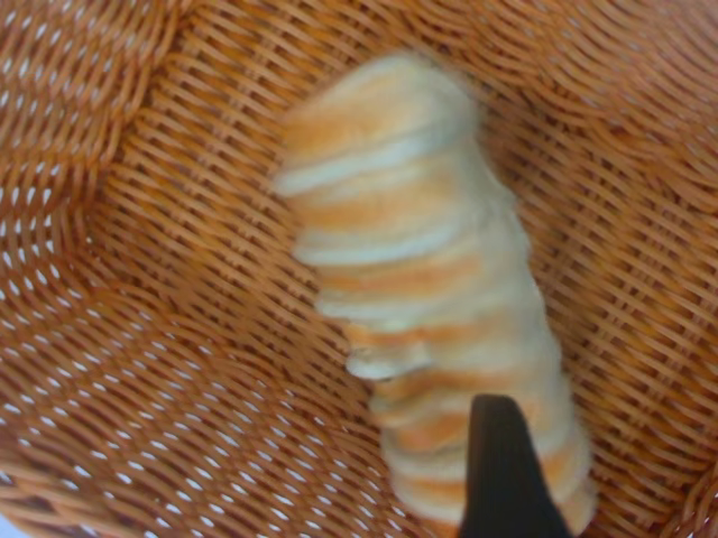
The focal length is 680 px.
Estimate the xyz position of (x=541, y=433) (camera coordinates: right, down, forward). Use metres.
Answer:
(0.050, 0.042, 0.183)

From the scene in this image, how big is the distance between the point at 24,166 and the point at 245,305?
0.271ft

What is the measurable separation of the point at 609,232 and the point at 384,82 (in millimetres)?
91

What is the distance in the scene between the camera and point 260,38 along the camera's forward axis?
0.742 ft

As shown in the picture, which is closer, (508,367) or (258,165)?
(508,367)

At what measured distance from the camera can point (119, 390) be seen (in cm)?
20.6

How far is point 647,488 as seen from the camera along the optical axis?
0.229m

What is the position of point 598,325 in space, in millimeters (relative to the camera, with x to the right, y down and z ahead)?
(81, 17, 226)

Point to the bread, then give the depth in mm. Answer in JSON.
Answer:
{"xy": [432, 280], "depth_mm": 183}

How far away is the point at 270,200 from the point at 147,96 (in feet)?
0.181

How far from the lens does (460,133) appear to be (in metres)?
0.184

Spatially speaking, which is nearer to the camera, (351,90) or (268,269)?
(351,90)

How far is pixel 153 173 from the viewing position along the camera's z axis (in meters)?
0.237

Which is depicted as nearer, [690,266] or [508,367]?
[508,367]

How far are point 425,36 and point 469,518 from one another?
17.0 cm

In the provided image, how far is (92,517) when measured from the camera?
0.556ft

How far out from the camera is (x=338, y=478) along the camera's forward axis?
0.219 m

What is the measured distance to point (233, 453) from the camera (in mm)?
207
